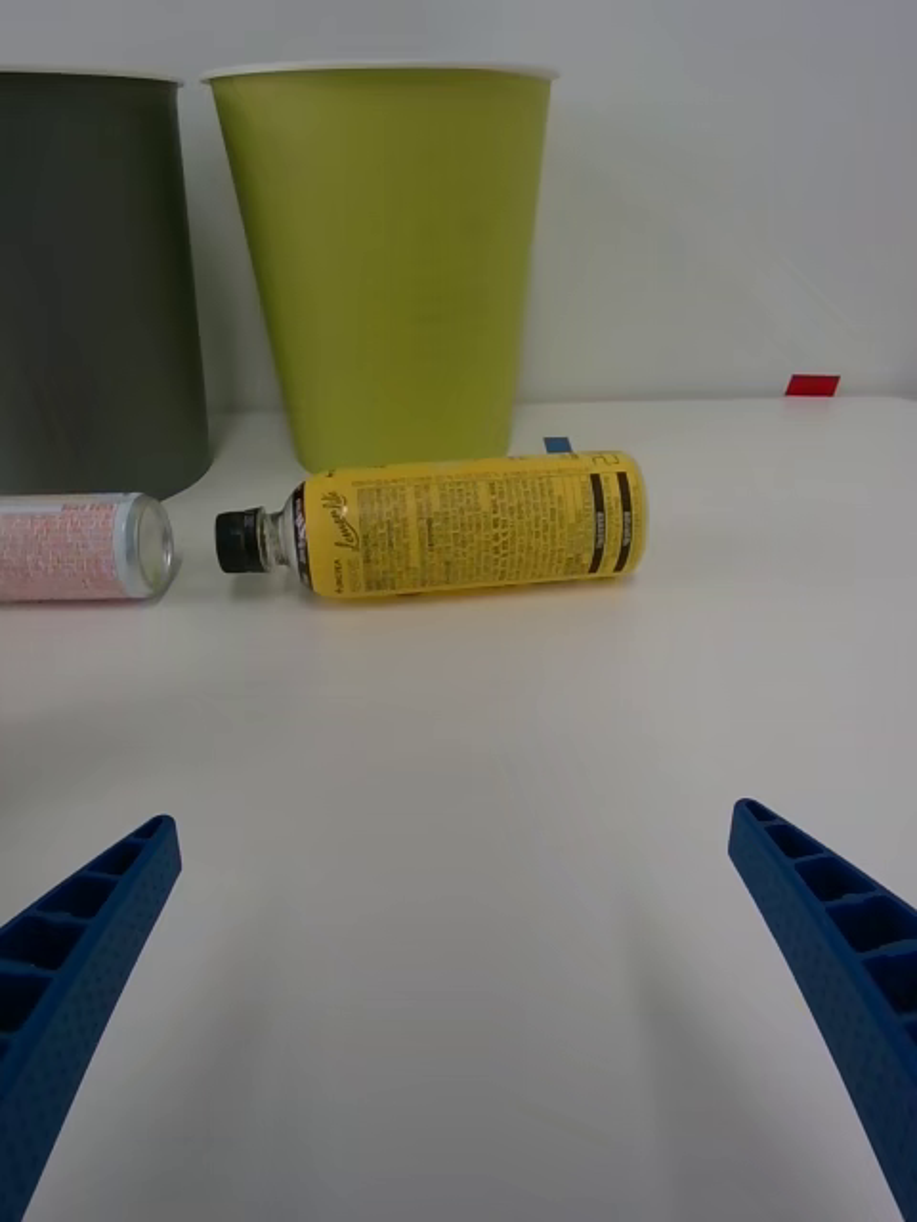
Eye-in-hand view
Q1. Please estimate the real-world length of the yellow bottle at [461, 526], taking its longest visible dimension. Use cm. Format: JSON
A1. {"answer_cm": 20}

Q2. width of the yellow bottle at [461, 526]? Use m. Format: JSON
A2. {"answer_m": 0.06}

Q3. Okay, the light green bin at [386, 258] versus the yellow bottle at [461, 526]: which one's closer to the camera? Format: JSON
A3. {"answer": "yellow bottle"}

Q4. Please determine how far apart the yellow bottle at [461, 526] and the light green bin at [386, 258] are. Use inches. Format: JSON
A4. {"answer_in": 7}

